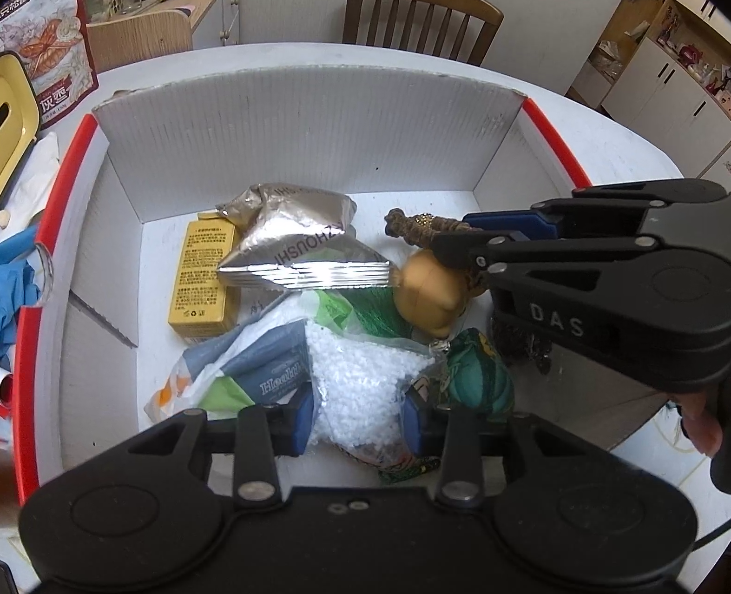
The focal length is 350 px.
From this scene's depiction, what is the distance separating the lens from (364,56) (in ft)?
1.23

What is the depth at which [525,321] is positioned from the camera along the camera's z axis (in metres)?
0.10

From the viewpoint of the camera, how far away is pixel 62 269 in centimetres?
10.3

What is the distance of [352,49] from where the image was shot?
0.38 m

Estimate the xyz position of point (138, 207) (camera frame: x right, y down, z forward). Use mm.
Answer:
(-160, -65, 202)

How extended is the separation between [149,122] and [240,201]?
0.252 feet

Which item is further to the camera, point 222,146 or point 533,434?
point 222,146

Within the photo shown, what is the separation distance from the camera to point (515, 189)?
0.750 feet

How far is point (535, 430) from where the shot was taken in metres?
0.08

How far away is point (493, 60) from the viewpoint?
0.98 meters

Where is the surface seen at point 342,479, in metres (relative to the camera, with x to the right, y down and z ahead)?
(-0.013, 0.100, 0.173)

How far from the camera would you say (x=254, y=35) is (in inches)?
31.58

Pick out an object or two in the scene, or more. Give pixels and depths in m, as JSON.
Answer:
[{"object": "crinkled foil pouch", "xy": [301, 244], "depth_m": 0.163}, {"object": "yellow carton", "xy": [202, 277], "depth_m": 0.172}, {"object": "corrugated white box", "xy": [298, 132], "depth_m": 0.196}]

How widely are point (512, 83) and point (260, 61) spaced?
364 mm

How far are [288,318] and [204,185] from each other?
0.413 feet

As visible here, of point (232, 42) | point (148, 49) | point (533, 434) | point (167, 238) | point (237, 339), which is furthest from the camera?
point (232, 42)

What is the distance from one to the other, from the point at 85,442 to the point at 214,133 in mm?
178

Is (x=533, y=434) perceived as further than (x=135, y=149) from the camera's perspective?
No
